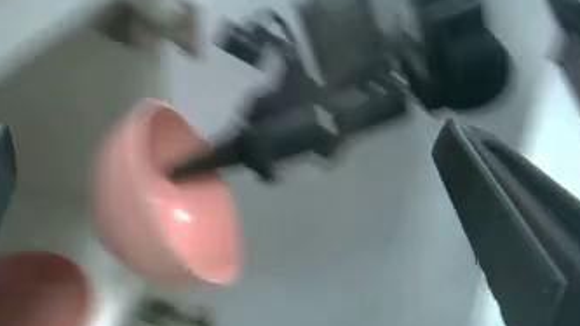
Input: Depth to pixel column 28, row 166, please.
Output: 64.5 centimeters, roughly.
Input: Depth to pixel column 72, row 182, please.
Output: 65.1 centimeters, roughly.
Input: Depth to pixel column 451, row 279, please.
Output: 75.7 centimeters, roughly.
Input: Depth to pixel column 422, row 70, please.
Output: 45.8 centimeters, roughly.
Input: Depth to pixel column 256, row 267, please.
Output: 71.8 centimeters, roughly.
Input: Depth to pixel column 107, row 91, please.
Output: 58.2 centimeters, roughly.
